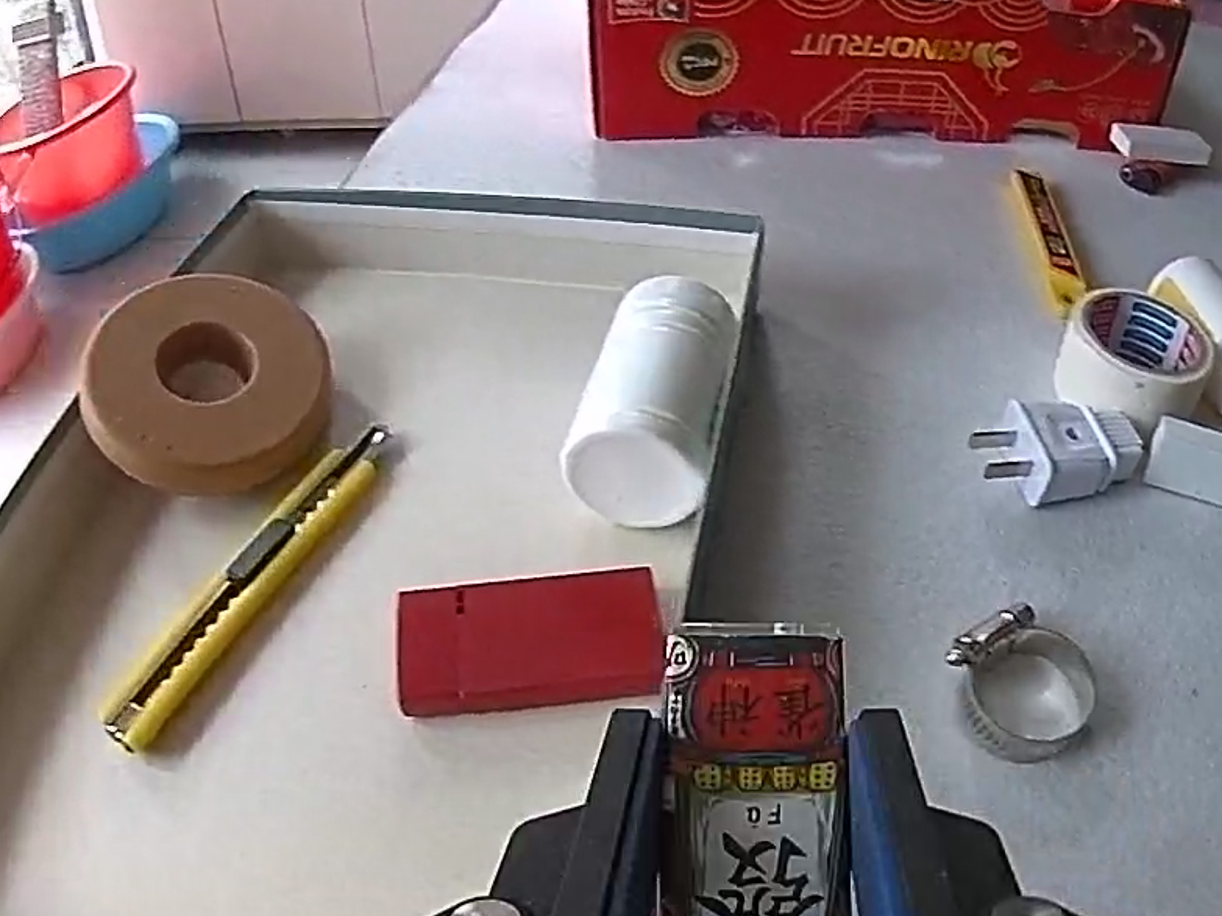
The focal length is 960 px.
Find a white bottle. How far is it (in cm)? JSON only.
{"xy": [654, 397], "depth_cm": 25.2}
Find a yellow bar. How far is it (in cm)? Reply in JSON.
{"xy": [1049, 233], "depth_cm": 38.0}
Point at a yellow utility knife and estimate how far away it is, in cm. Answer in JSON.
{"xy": [253, 560], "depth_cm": 24.0}
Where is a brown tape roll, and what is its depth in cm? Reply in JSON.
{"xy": [209, 381], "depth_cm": 27.5}
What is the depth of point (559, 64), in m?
0.49
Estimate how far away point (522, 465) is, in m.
0.28
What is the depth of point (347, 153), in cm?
144.6
